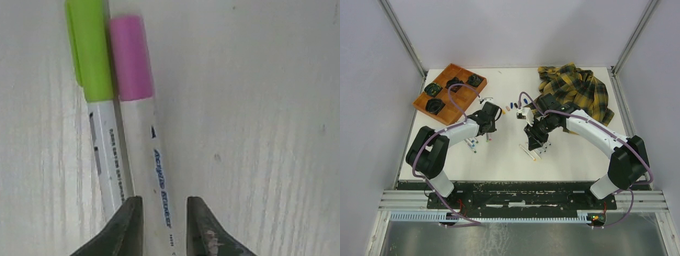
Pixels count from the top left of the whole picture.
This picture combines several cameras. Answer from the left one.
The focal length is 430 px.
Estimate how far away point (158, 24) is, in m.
0.163
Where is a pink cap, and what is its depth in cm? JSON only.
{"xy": [130, 58], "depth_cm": 15.8}
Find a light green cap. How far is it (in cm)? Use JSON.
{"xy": [89, 42], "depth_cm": 15.6}
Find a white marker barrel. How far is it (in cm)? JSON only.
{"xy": [155, 168], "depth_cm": 16.9}
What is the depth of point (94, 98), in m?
0.161
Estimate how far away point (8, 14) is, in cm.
16.3
